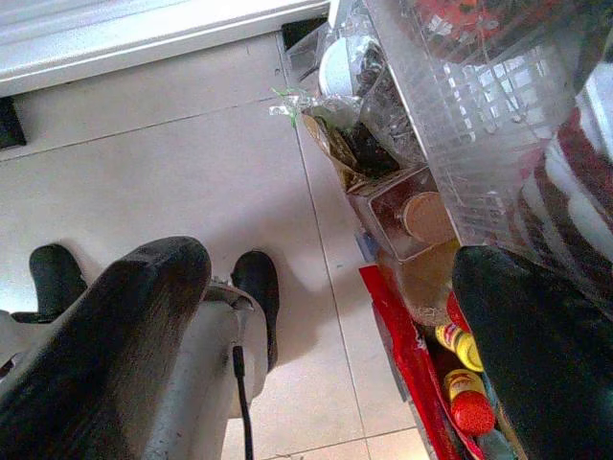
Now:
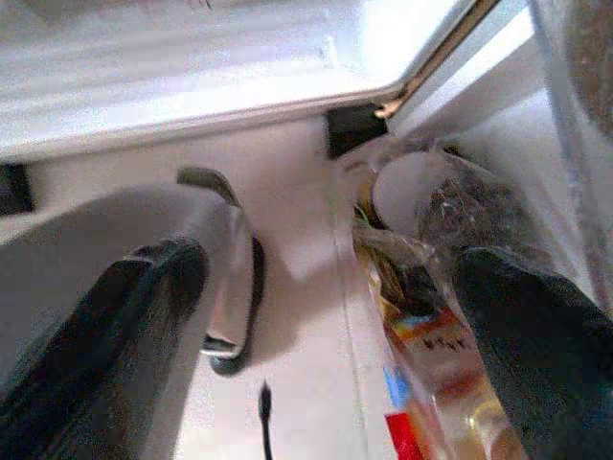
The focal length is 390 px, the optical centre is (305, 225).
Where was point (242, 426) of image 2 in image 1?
hidden
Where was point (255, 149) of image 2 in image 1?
[219, 70]
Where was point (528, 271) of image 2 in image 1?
on the gripper
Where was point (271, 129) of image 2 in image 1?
[232, 50]
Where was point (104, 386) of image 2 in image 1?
on the gripper
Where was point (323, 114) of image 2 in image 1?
[278, 30]
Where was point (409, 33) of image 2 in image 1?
out of view
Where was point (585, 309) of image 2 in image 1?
on the gripper
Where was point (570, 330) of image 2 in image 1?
on the gripper
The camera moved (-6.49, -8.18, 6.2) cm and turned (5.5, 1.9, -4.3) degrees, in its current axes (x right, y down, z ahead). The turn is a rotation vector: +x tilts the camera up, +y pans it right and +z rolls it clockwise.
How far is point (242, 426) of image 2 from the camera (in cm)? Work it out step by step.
Match in image 1: hidden, so can't triangulate
Estimated depth ≈ 56.9 cm
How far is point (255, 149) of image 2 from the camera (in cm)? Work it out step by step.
Match in image 1: (219, 70)
Lens distortion: small
Corrected for the turn = (219, 70) rotated by (-5.5, -1.9, 4.3) degrees = (219, 105)
Shift in y = 105 - 149 = -44 px
Pixels from centre = 105 - 225 = -120 px
Depth = (focal length × move down - pixels from centre × move ahead) / shift = (390 × (-8.18) - (-120) × 6.2) / (-44) = (-3190.2 - (-744)) / (-44) = -2446.2 / (-44) = 55.6 cm
